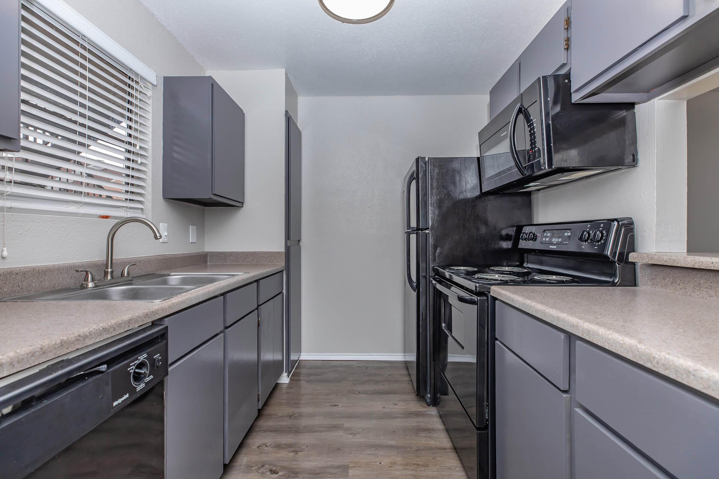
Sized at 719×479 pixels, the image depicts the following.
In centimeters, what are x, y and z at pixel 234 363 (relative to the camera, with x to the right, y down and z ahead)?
(-59, 59, 158)

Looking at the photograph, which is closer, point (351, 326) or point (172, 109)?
point (172, 109)

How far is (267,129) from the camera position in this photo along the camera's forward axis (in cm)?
261

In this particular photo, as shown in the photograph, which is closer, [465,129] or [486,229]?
[486,229]

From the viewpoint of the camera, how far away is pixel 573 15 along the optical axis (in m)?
1.34

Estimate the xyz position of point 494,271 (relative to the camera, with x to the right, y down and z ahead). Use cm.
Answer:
(77, 18, 189)

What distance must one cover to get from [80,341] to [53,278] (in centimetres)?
83

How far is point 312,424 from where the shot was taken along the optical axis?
1.97 meters

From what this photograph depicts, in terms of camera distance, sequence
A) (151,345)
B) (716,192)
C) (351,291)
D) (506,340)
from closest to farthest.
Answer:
(151,345), (506,340), (716,192), (351,291)

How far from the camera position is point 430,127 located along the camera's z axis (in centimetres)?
313

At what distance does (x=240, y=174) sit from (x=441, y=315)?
174 cm

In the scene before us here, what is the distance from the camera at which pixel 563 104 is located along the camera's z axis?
140cm

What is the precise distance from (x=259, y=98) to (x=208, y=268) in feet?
4.54

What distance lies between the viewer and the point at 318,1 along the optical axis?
1512 mm

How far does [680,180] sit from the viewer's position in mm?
1294

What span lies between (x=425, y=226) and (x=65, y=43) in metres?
2.02

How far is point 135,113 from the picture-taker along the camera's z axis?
1880 mm

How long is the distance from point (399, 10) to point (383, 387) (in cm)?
250

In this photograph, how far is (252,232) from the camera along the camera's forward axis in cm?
262

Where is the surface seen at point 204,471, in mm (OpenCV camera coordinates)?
(-608, 907, 1302)

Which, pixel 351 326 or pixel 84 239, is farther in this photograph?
pixel 351 326

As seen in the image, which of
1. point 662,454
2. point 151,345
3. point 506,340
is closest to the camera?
point 662,454

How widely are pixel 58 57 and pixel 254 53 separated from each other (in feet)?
4.24
